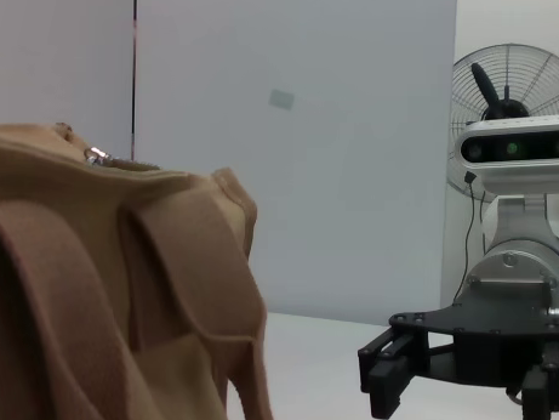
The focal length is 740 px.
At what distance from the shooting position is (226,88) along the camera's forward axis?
963 mm

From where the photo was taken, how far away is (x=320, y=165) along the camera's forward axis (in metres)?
0.95

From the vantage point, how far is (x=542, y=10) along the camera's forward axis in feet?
8.12

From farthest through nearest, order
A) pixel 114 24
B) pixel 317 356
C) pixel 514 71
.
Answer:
pixel 514 71, pixel 114 24, pixel 317 356

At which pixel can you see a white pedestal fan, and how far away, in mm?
(515,90), 2537 mm

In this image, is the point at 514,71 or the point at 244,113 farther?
the point at 514,71

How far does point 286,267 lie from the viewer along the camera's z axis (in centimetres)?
98.6

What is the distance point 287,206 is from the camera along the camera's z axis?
3.192ft

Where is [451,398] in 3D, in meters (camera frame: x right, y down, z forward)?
(0.157, 0.172, 0.681)

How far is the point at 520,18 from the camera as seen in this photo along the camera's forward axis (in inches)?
98.35

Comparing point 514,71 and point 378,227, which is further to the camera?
point 514,71

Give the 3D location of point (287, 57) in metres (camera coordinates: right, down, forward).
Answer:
(0.011, -0.195, 0.940)

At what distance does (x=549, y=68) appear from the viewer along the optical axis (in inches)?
98.37

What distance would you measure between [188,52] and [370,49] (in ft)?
0.78

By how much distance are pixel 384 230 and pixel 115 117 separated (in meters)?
0.38

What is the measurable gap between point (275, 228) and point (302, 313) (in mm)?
119

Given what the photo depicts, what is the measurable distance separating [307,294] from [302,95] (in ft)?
0.86

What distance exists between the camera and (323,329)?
896 millimetres
